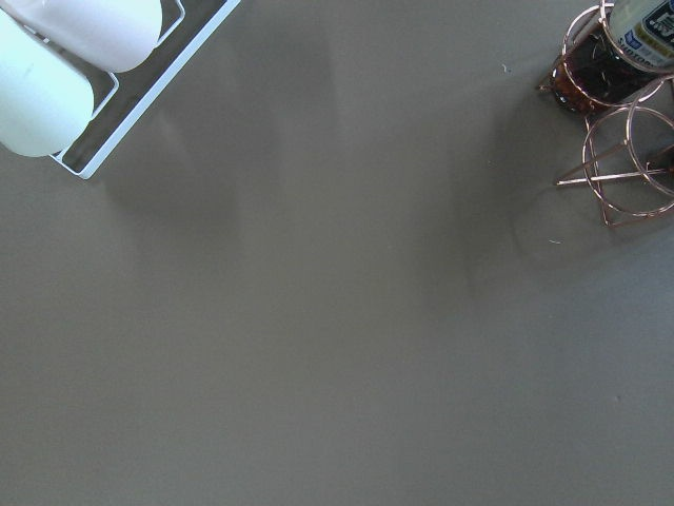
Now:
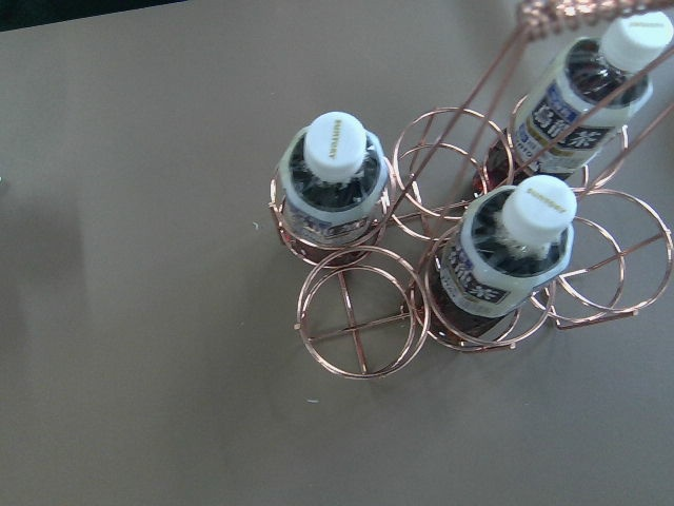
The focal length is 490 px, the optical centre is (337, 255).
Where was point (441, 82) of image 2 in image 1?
out of view
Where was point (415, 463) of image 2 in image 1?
[650, 310]
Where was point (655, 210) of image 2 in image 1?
out of view
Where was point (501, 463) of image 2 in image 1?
out of view
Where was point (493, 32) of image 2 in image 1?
out of view
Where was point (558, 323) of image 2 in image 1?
out of view
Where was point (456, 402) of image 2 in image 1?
out of view
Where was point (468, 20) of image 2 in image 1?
out of view
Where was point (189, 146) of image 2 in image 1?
out of view
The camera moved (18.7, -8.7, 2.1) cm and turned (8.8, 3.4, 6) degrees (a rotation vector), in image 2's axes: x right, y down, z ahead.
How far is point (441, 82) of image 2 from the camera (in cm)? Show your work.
Match in image 1: out of view, so can't triangulate
Depth by eye ≈ 49.9 cm
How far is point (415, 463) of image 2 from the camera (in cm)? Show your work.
Match in image 1: (650, 310)
Lens distortion: small
Without the rotation = (650, 310) rotated by (-8.8, -3.4, -6) degrees = (625, 353)
Shift in x = 625 - 415 = 210 px
Pixels from centre = 625 - 337 = 288 px
Depth = (focal length * move right - pixels from centre * move ahead) / shift = (490 * 18.7 - 288 * 2.1) / 210 = (9163 - 604.8) / 210 = 8558.2 / 210 = 40.8 cm
